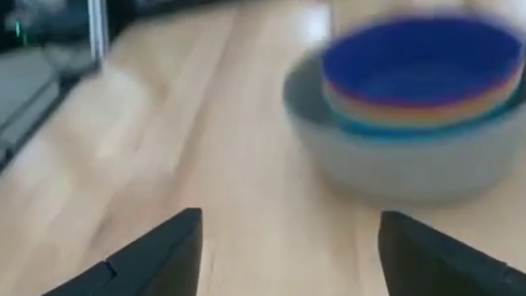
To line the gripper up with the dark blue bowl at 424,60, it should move 108 millimetres to the right and 7 millimetres up.
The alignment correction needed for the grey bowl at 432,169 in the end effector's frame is 86 millimetres to the right and 38 millimetres down.
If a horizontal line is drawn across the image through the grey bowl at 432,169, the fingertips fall below it.
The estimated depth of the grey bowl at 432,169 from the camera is 239 millimetres.
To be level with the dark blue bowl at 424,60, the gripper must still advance 217 millimetres.
